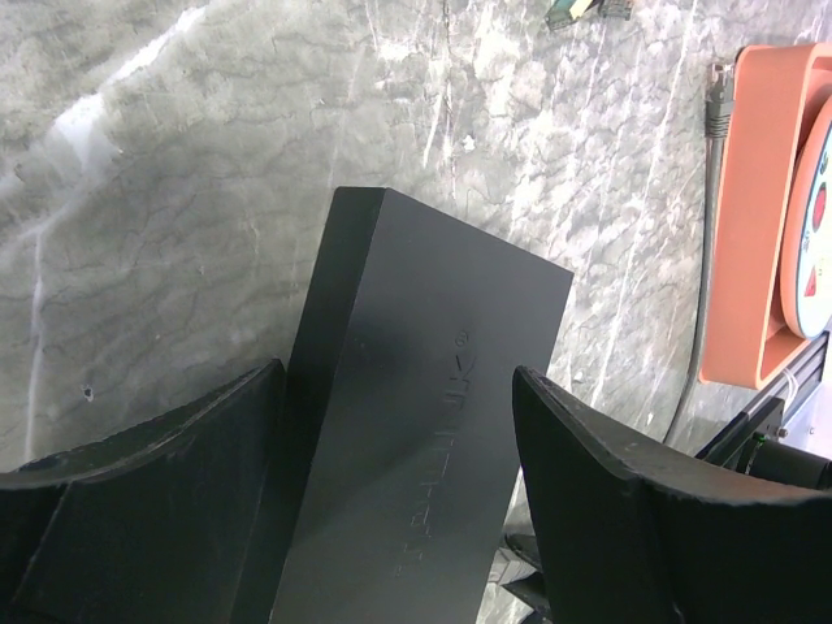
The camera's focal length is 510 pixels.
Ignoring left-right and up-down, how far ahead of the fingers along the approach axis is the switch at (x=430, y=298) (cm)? 2.1
